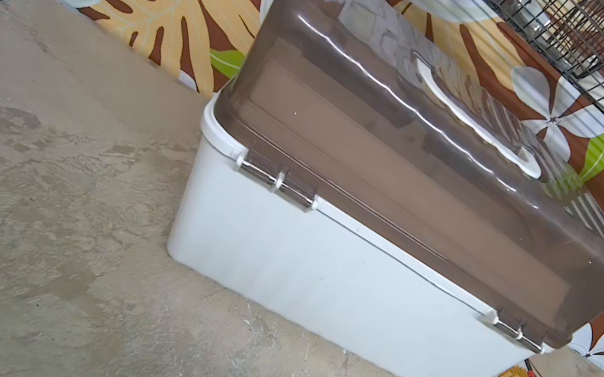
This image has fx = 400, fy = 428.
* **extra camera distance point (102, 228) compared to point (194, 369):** 4.5 centimeters
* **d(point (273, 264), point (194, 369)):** 8.9 centimeters
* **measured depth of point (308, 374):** 32.7 centimeters
